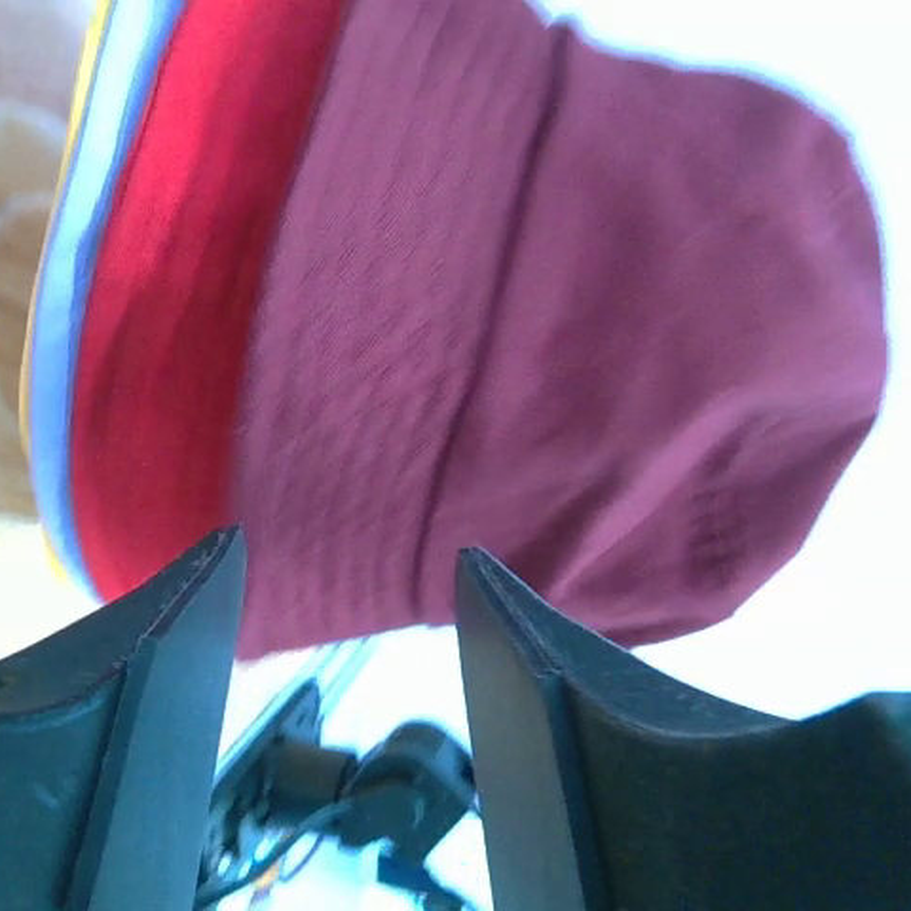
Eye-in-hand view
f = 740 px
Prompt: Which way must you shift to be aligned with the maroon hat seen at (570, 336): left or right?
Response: Confirmed: right.

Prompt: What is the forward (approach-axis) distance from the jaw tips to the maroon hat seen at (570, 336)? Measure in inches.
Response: Something like 2.4 in.

